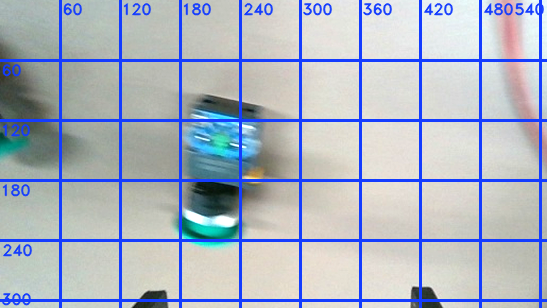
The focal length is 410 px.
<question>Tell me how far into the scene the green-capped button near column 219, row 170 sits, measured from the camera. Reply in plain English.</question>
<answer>9 in, roughly.</answer>
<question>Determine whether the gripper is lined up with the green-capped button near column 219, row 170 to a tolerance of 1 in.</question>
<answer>no</answer>
